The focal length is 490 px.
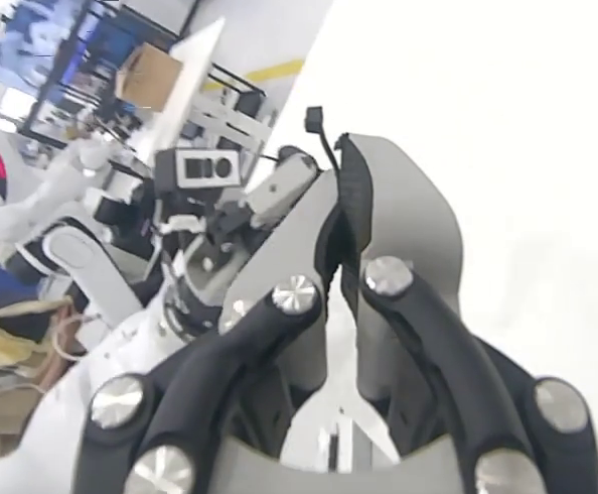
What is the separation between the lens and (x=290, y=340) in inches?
3.40

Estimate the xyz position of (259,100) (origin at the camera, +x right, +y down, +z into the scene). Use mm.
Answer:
(-174, -753, 2221)

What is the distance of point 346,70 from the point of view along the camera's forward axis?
1.899ft

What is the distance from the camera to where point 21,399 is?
206.4cm

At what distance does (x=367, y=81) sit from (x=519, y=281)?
329 mm

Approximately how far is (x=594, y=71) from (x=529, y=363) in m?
0.202

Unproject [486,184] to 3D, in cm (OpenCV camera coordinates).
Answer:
(14.9, -5.1, 33.5)

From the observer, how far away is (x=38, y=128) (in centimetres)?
247.5

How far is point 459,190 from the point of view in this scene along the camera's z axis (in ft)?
1.172

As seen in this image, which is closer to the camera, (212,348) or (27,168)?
(212,348)

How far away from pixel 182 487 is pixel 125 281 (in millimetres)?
1995

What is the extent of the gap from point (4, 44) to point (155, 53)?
376.5 centimetres

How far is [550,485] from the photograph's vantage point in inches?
2.40

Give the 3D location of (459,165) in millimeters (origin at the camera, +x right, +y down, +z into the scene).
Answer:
(139, -71, 364)

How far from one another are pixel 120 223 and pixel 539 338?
9.723 ft

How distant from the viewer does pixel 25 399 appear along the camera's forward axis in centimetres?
206.9

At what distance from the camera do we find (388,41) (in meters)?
0.512

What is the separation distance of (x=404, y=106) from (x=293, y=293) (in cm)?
40.8

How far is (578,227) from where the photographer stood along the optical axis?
0.877ft
